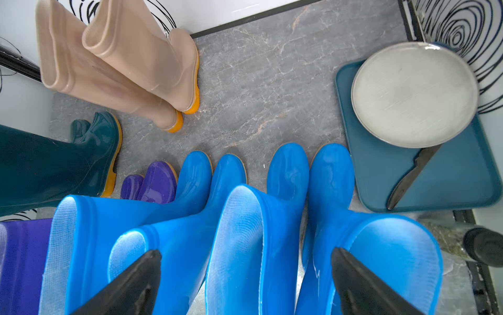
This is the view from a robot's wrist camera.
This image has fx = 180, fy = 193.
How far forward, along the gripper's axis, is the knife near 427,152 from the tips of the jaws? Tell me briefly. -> Still 24.8 centimeters.
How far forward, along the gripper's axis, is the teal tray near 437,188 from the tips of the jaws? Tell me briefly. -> Still 20.9 centimeters.
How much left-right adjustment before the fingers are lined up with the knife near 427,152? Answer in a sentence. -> My estimate is 34.8 centimeters right.
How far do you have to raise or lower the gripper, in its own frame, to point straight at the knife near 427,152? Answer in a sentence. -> For the arm to point straight at the knife near 427,152, its up/down shift in the gripper's frame is 5.7 centimeters down.
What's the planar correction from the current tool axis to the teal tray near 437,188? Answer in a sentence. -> The gripper should go 35.6 centimeters right and 10.8 centimeters down.
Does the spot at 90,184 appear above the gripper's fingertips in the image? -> Yes.
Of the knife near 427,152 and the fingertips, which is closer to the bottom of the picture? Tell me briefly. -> The fingertips are closer to the bottom edge than the knife near 427,152.
